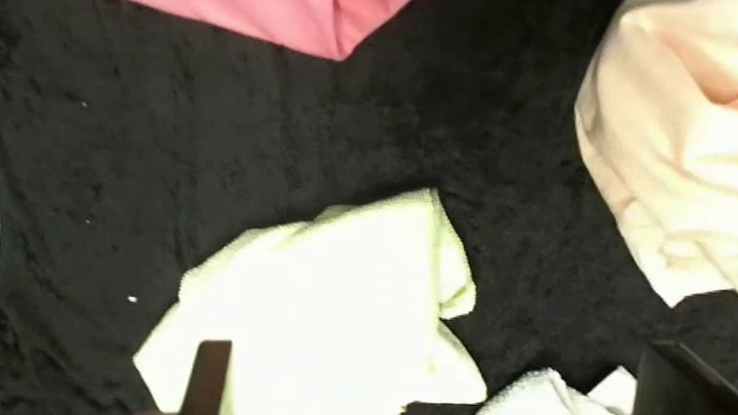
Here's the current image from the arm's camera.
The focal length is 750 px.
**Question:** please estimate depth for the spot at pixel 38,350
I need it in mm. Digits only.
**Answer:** 500

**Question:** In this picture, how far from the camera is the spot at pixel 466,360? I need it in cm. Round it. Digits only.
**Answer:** 51

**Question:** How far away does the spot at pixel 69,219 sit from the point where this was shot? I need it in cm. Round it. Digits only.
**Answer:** 46

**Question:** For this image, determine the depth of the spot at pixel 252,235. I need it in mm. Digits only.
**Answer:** 452

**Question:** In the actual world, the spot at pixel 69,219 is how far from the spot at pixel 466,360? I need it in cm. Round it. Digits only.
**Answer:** 28

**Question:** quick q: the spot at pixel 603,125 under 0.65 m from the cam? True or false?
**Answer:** true

